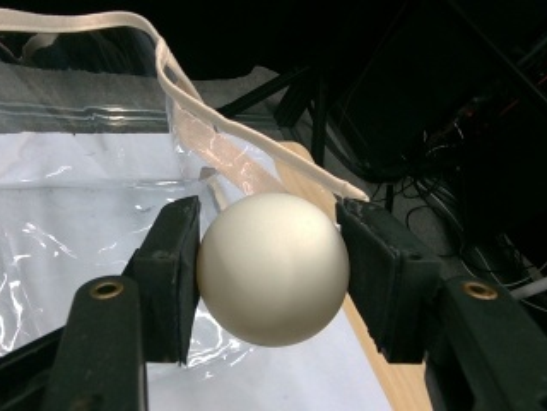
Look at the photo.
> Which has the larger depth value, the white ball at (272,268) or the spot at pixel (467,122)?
It's the spot at pixel (467,122).
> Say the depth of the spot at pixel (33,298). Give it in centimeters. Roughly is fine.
About 29 cm.
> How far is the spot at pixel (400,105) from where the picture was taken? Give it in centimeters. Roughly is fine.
About 145 cm from the camera.
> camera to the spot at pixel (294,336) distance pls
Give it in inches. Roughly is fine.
About 3 in from the camera.
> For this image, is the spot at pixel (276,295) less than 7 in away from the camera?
Yes
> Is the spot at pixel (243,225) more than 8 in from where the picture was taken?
No
